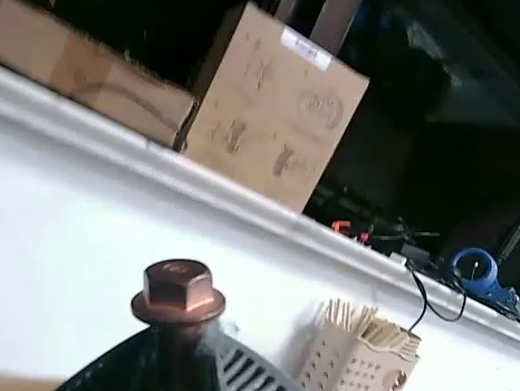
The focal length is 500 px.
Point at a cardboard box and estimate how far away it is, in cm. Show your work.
Position in the image: (279, 103)
Edge pixels: (202, 71), (338, 141)
Apparent size = sqrt((338 - 202)^2 + (141 - 71)^2) = 153 px
True size ≈ 19.2 cm
Distance from the camera = focal length * true size / apparent size = 500 * 19.2 / 153 = 62.7 cm
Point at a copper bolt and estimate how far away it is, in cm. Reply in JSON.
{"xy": [177, 302], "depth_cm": 11.7}
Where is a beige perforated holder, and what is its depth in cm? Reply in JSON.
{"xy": [356, 378], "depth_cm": 66.7}
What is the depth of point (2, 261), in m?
0.469
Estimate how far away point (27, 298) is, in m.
0.492
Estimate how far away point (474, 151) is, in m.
1.185
